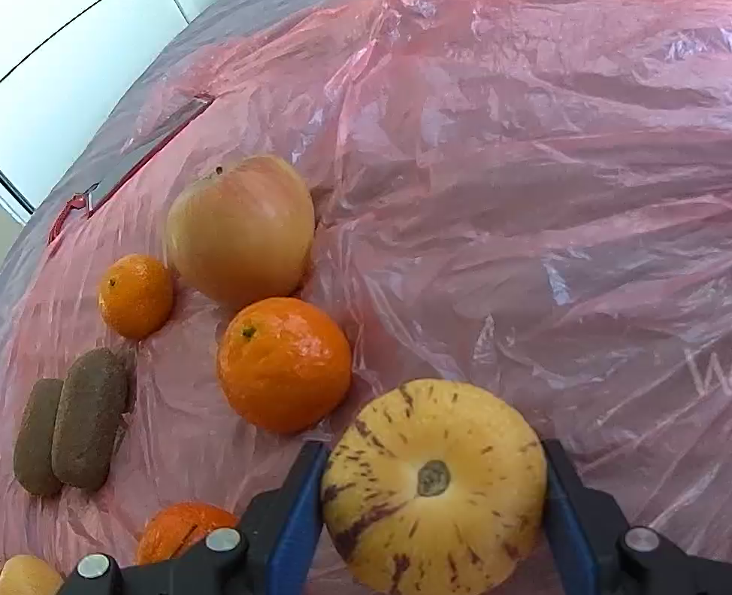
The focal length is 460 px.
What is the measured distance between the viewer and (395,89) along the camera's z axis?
0.230 m

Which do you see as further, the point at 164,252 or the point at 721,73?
the point at 164,252

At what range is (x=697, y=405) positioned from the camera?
9.7 cm

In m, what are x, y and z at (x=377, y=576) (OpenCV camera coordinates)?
(0.001, 0.060, 0.087)

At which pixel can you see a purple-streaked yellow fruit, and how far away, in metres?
(437, 490), 0.089 metres

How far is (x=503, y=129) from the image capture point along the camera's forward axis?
0.585ft

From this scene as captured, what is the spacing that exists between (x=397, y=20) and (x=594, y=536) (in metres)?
0.306

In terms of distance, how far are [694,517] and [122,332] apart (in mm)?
253

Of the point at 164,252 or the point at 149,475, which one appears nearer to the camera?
the point at 149,475

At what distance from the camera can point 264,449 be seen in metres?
0.151

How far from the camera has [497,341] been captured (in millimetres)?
132

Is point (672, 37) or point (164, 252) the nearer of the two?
point (672, 37)

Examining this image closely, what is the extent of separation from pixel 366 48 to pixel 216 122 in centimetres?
12.5

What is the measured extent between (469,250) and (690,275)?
74mm

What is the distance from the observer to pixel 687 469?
3.53 inches

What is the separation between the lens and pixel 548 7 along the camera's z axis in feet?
0.738

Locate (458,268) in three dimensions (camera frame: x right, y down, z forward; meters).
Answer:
(0.031, -0.010, 0.152)

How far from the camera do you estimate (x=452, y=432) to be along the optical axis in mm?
94
